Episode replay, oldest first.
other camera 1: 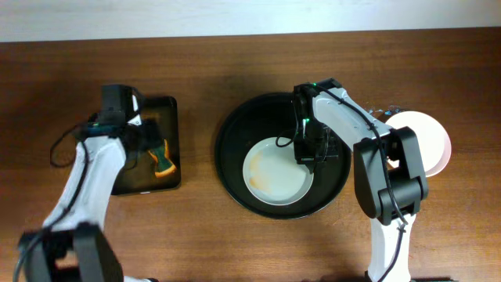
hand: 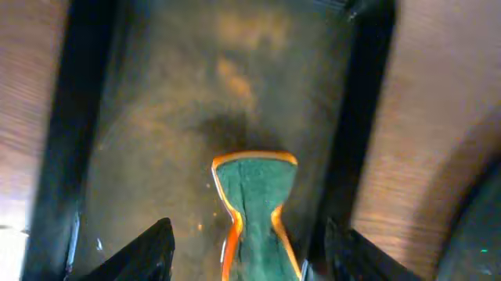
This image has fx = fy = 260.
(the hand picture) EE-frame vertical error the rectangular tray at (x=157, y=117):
up 0.008 m
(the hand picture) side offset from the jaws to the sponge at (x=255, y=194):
right 0.003 m
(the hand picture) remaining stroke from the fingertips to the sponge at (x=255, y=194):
0.057 m
